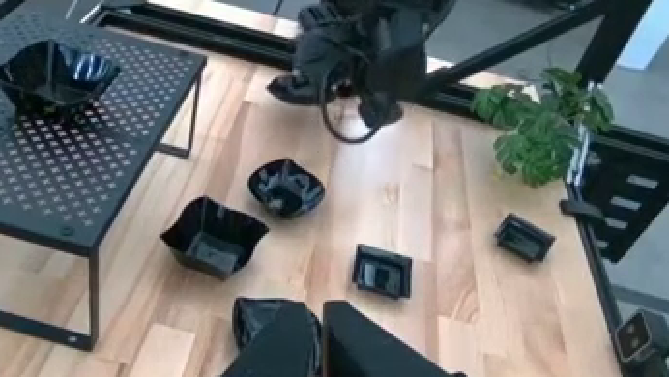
Prompt: For my depth test, please say which of point 260,308 and point 263,33 is the farther object.
(1) point 263,33
(2) point 260,308
Response: (1)

Prompt: By what amount is point 445,236 deeper than point 180,376?
(1) 12.8 cm
(2) 24.8 cm
Response: (2)

Prompt: Is point 472,62 farther from the camera than point 552,273, or is it the other way around?
(1) point 552,273
(2) point 472,62
Response: (2)

Prompt: How far is point 472,62 to point 260,308?
(1) 56.4 cm
(2) 36.6 cm
Response: (1)

Prompt: I need to know: is point 590,101 over 50 cm from the camera?
(1) Yes
(2) No
Response: (1)

